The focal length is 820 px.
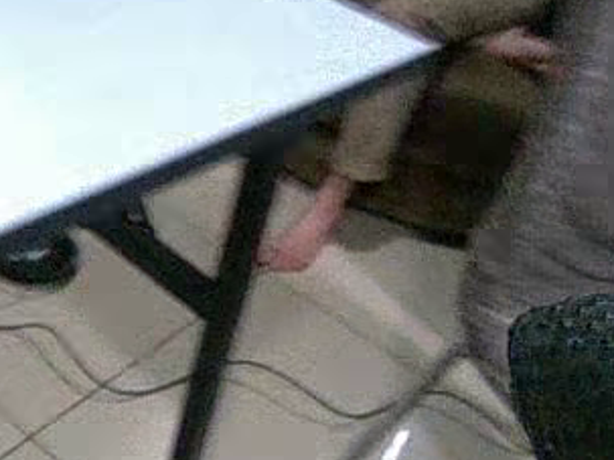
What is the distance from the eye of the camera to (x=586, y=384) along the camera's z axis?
0.092 m

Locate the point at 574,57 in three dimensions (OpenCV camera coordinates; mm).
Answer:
(216, -141, 718)

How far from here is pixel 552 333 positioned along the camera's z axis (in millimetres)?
99

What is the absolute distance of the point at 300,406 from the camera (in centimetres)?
119.1

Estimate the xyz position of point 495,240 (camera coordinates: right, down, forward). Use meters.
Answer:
(0.172, 0.010, 0.801)

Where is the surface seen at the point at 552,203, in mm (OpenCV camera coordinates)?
(218, -23, 784)

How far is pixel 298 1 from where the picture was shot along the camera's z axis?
0.532 metres

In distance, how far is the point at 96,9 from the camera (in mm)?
448

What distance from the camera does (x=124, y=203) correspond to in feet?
1.110

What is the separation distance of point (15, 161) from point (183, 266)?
30.2cm

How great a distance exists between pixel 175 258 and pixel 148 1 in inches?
8.21

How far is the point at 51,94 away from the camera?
0.363m

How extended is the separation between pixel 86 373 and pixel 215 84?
0.811 m

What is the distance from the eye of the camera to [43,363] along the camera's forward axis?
112.1 cm

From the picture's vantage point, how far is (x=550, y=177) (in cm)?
76.4

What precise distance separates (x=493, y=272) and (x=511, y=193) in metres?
0.079
